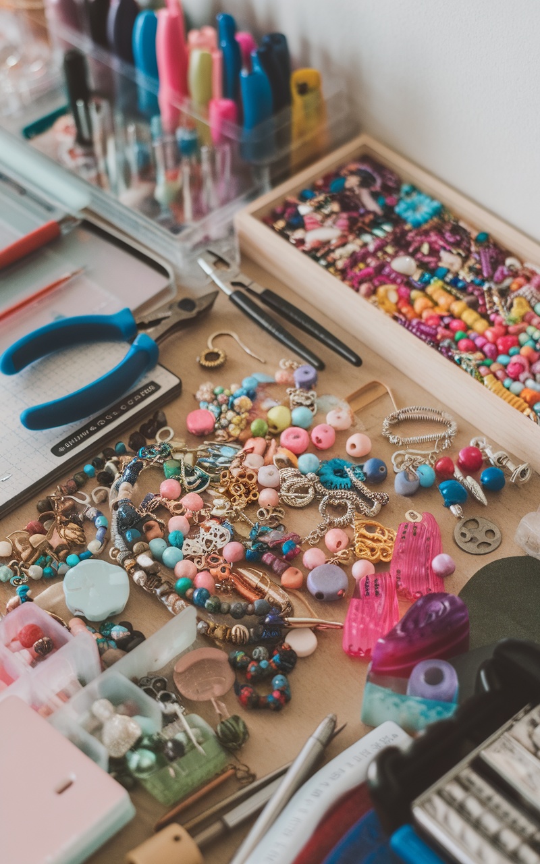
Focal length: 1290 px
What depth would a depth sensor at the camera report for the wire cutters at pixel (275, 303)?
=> 76.7 centimeters
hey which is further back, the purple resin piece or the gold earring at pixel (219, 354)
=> The gold earring
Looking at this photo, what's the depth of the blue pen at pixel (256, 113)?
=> 81.5 centimeters
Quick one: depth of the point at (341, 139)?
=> 85.5 centimeters
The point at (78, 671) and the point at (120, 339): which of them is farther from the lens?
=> The point at (120, 339)
